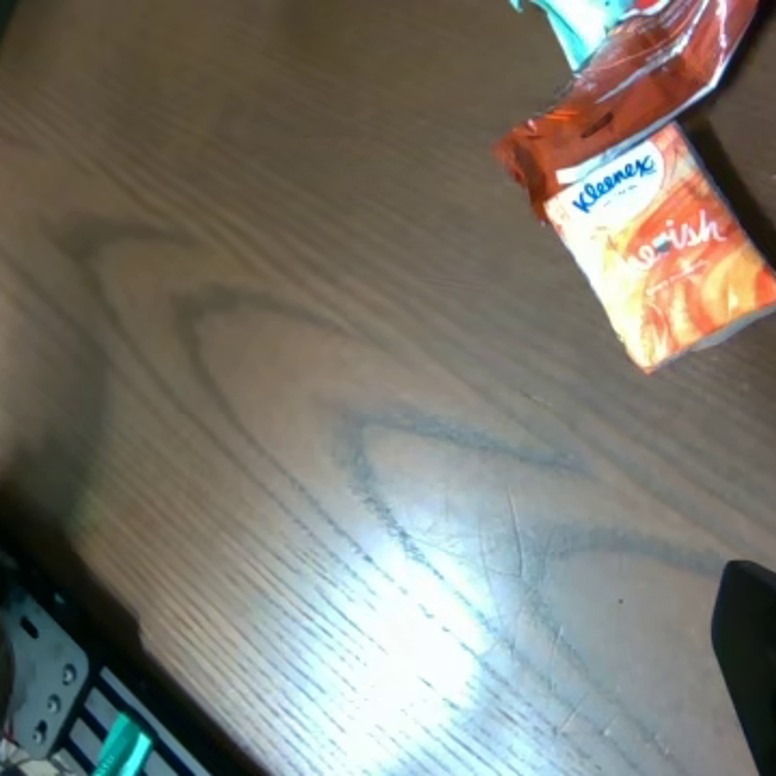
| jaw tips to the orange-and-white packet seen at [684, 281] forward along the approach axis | 0.16 m |
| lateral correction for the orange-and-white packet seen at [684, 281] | right |
